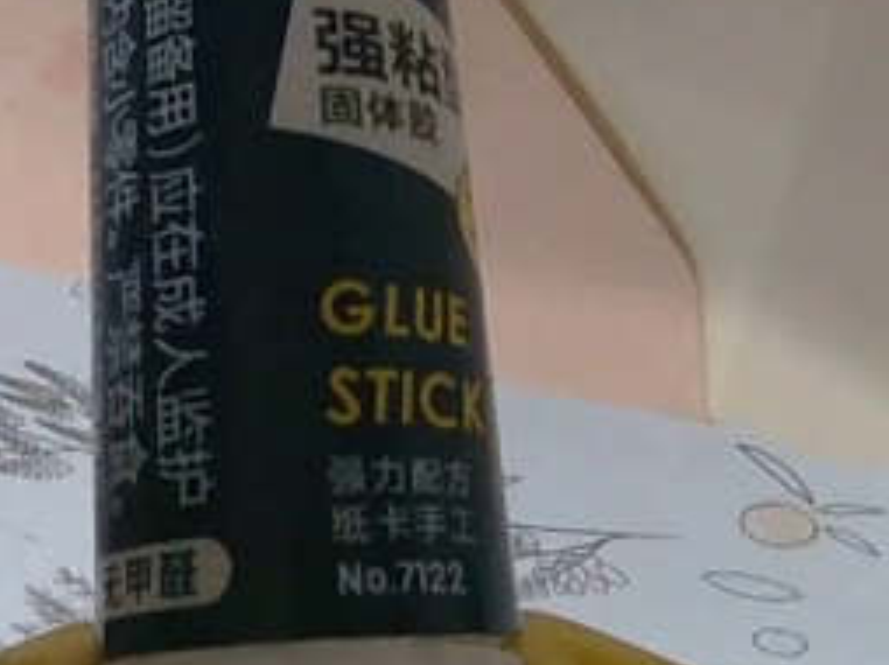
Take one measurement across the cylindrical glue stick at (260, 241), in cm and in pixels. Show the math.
Real size ≈ 2.4 cm
Opposite edges: (94, 247), (472, 234)
Size in pixels = sqrt((472 - 94)^2 + (247 - 234)^2) = 378 px
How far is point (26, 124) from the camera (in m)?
0.15
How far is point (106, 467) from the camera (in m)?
0.08
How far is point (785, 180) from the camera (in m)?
0.13
